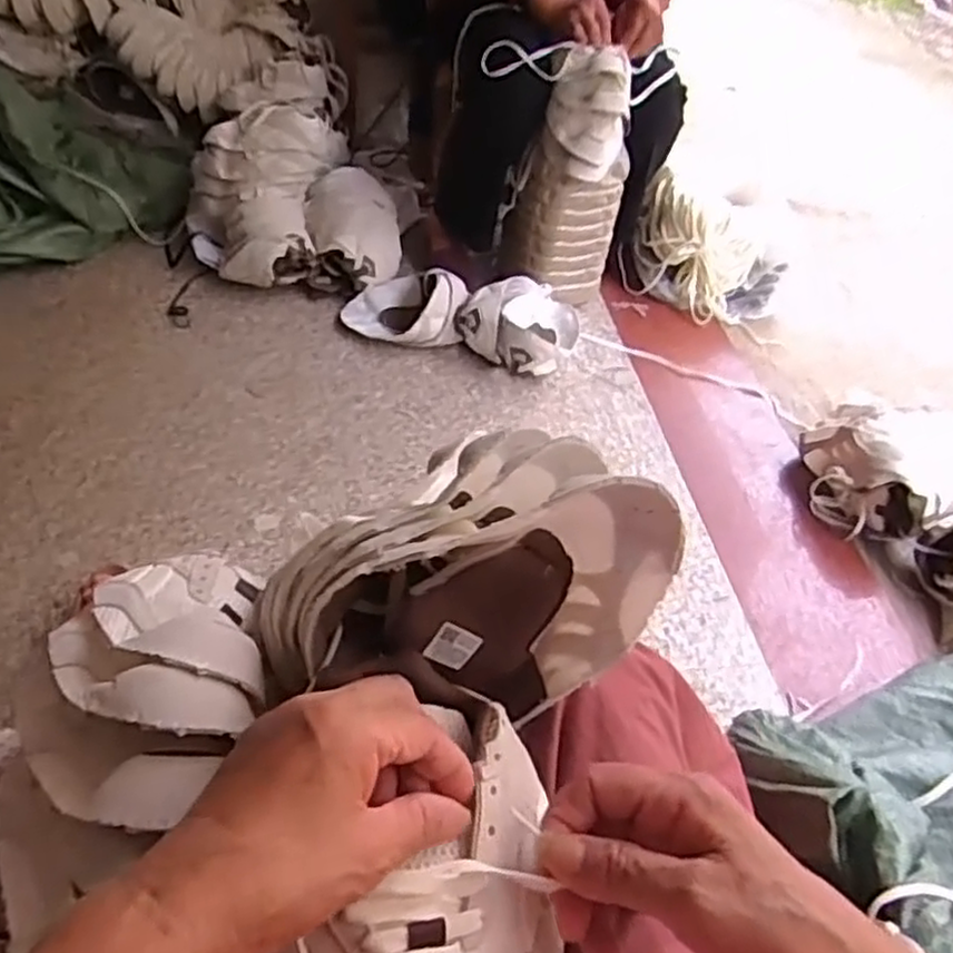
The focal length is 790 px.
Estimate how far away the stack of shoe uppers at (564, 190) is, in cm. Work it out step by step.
Edges: (622, 50), (554, 297)
True size ≈ 45.9 cm
Apparent size = √((622 − 554)² + (297 − 50)²) = 256 px
Distance from the camera = focal length × true size / apparent size = 790 × 45.9 / 256 = 141.6 cm
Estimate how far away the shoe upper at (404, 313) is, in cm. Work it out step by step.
Edges: (344, 305), (463, 305)
True size ≈ 21.7 cm
Apparent size = 463 − 344 = 119 px
Distance from the camera = focal length × true size / apparent size = 790 × 21.7 / 119 = 144.1 cm
